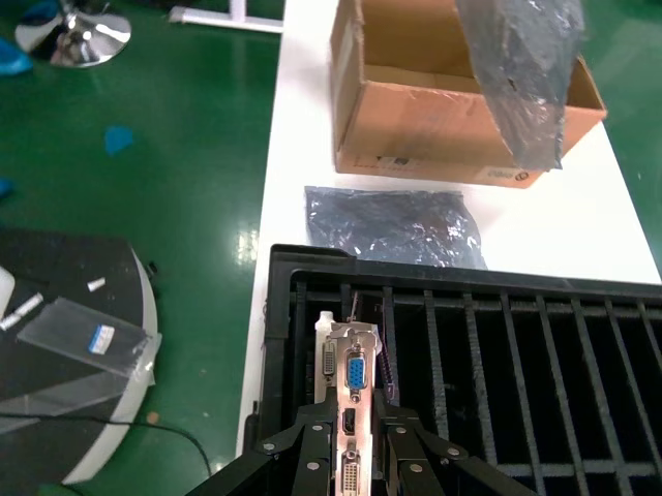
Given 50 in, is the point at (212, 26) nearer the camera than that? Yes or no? no
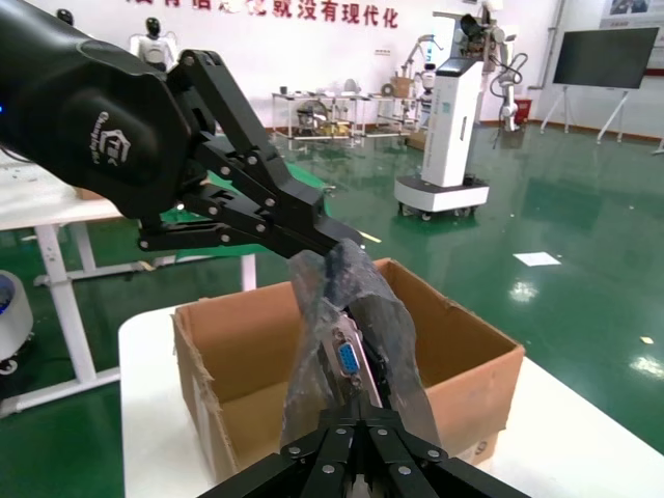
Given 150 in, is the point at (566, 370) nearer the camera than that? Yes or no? yes
